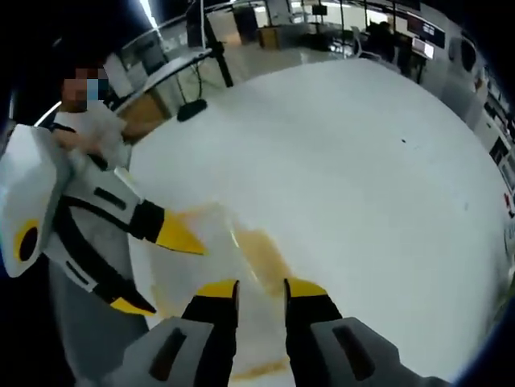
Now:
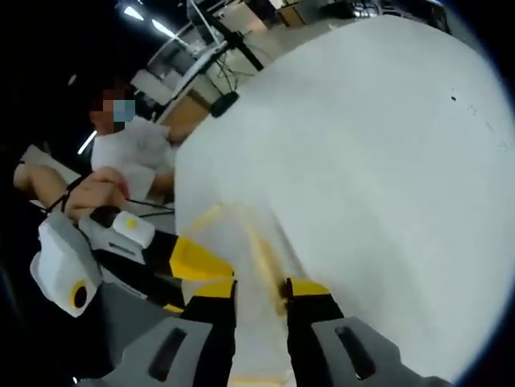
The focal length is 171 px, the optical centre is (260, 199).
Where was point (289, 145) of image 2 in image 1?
[260, 158]
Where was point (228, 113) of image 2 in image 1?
[197, 119]
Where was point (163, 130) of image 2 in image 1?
[120, 122]
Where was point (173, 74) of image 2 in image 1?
[139, 67]
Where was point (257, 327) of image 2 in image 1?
hidden
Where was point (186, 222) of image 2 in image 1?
hidden
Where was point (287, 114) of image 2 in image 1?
[259, 131]
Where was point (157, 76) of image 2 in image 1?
[124, 65]
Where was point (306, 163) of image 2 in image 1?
[276, 176]
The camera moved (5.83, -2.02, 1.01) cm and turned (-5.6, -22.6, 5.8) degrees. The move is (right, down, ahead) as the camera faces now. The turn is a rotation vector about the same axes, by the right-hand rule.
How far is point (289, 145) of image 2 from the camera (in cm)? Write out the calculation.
Same point in image 1: (260, 158)
Lens distortion: small
Without the rotation = (260, 158) rotated by (5.6, 22.6, -5.8) degrees = (326, 132)
Parallax in x = 326 − 289 = 37 px
Pixels from centre = 326 − 260 = 66 px
Depth = (focal length × move right − pixels from centre × move ahead) ÷ parallax = (171 × 5.83 − 66 × 1.01) ÷ 37 = (996.93 − 66.66) ÷ 37 = 930.27 ÷ 37 = 25.1 cm
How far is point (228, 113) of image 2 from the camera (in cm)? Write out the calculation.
Same point in image 1: (197, 119)
Lens distortion: too large to triangulate
Estimated depth ≈ 42.9 cm
